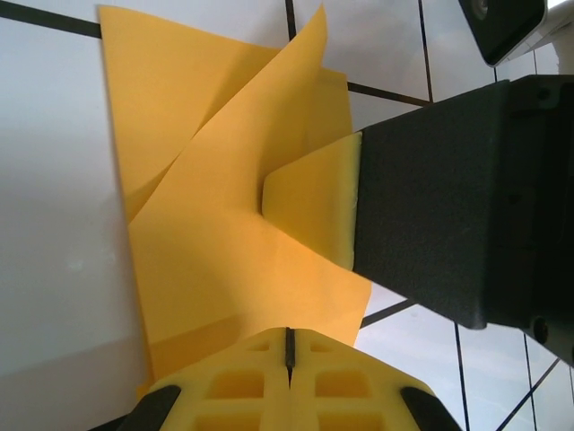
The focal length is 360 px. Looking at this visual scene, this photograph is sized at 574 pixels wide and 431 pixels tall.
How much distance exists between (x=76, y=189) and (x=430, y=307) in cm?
9.0

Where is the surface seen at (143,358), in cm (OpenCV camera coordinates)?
(-3.7, 3.7, 9.3)

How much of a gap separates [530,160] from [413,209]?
0.104ft

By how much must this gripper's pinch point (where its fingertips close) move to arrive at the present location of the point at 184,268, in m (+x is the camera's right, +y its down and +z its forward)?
(-0.030, -0.020, 0.006)

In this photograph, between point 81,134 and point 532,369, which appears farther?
point 532,369

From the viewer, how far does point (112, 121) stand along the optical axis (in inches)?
3.61

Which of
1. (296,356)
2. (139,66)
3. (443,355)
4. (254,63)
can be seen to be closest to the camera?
(296,356)

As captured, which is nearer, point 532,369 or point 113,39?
point 113,39

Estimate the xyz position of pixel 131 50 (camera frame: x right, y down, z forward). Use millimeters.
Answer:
(-42, -45, 96)

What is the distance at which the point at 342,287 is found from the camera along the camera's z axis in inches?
5.51

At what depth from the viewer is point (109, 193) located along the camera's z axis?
3.55 inches

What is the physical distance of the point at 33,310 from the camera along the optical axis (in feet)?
0.258

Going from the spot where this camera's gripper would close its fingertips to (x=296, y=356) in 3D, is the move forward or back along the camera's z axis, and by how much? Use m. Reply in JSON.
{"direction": "back", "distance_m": 0.019}

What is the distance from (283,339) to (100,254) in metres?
0.050

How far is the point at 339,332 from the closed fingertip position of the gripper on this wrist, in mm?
49

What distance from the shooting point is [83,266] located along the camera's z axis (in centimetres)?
8.5

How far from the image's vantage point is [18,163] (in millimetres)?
79

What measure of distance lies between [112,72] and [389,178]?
0.251ft

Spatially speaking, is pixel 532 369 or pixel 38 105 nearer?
pixel 38 105

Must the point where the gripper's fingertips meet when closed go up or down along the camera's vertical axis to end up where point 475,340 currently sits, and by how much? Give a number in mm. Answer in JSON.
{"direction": "down", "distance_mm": 39}

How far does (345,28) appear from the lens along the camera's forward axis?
0.154 metres

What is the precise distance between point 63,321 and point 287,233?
61mm

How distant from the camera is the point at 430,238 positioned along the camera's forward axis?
0.083 meters

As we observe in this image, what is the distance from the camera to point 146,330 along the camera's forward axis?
0.304ft

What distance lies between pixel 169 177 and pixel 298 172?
36 millimetres

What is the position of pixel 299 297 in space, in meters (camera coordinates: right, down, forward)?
(0.005, 0.028, 0.126)

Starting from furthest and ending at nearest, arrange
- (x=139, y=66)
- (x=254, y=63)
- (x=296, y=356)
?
(x=254, y=63) > (x=139, y=66) > (x=296, y=356)
